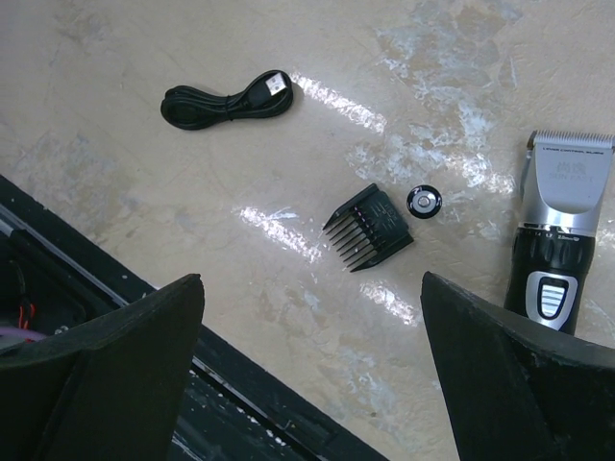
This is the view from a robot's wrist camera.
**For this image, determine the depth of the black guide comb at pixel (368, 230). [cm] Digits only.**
26.7

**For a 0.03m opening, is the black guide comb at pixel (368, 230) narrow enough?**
No

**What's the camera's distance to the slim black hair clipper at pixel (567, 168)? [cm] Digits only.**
20.9

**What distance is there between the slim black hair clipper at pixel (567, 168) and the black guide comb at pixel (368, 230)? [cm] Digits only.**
12.4

